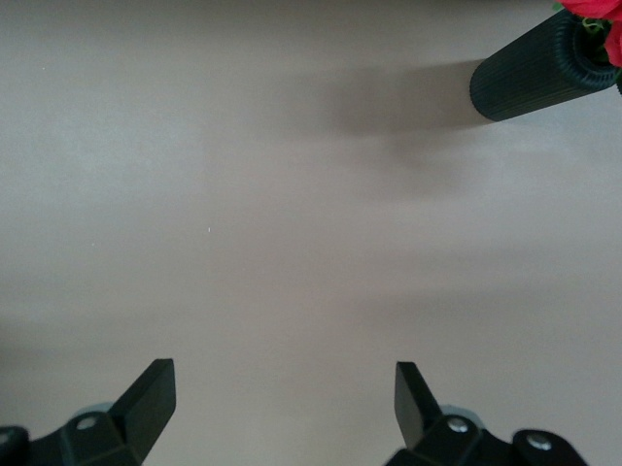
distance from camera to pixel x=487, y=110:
0.55 metres
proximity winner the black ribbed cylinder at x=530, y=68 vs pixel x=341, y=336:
the black ribbed cylinder at x=530, y=68
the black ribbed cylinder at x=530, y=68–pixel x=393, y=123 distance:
0.19 metres
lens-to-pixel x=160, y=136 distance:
0.55 metres
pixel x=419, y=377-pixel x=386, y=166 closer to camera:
pixel x=419, y=377
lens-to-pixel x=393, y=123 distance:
0.57 metres
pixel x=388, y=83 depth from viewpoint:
0.56 metres
